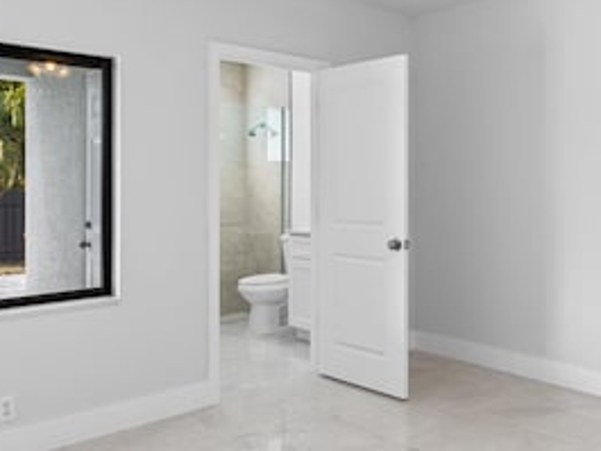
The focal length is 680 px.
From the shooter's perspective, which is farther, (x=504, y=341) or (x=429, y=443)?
(x=504, y=341)

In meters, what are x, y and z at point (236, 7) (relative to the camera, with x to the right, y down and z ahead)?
(-0.37, -1.34, 4.21)

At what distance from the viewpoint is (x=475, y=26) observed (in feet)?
15.7

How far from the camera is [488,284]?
4.78 m

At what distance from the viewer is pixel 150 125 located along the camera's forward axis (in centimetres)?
390

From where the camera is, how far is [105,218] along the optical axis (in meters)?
3.85

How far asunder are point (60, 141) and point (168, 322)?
1154 millimetres

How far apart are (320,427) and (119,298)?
1.30m

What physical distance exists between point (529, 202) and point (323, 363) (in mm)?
1806

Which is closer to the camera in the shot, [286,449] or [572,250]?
[286,449]

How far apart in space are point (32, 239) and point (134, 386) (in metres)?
0.96

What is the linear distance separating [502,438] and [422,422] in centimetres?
46

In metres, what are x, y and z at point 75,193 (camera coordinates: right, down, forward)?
(-1.19, -0.18, 3.84)

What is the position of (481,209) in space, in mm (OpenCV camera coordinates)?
(1326, -117, 4813)

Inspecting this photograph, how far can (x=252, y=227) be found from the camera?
6.99 m

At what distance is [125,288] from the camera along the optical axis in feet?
12.6

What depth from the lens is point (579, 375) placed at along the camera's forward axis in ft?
13.8

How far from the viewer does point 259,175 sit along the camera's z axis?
6997mm

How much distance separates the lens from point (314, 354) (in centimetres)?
486

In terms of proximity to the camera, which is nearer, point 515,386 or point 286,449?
point 286,449

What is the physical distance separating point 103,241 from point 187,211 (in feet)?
1.59
